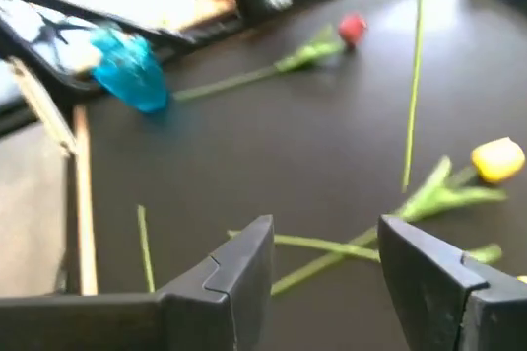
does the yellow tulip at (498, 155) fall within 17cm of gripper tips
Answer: No
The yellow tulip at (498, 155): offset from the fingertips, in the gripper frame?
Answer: 19.8cm right, 4.5cm down and 22.9cm forward
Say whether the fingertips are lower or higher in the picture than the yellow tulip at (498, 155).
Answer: Lower
